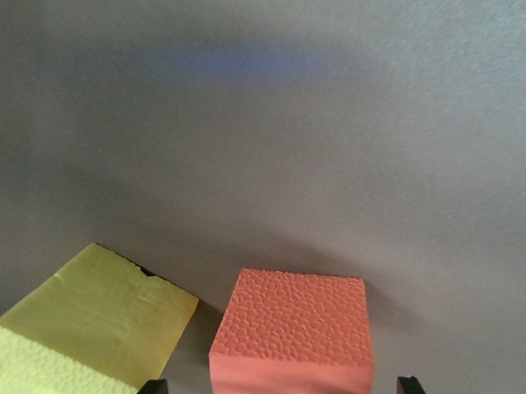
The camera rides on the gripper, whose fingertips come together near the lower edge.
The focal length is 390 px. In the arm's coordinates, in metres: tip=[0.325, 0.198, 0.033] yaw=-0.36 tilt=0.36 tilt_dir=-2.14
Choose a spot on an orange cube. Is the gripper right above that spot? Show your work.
Orange cube: at (292, 368)
Going straight down, the gripper lands at: (283, 382)
Offset right in the picture: about 0.007 m
Offset up in the picture: about 0.027 m
Picture right, in the arm's axes = (cos(yaw), sin(yaw)) = (cos(-0.36), sin(-0.36)) = (0.936, -0.352)
Picture up, in the arm's axes = (-sin(yaw), cos(yaw)) = (0.352, 0.936)
Move = offset right * picture right + offset up * picture up = 0.007 * (0.936, -0.352) + 0.027 * (0.352, 0.936) = (0.016, 0.023) m
New position = tip + move = (0.325, 0.198) + (0.016, 0.023) = (0.341, 0.221) m
Length of the move = sqrt(0.016^2 + 0.023^2) = 0.028 m
Lined up (within 0.02 m)? 0.028 >= 0.02, so no
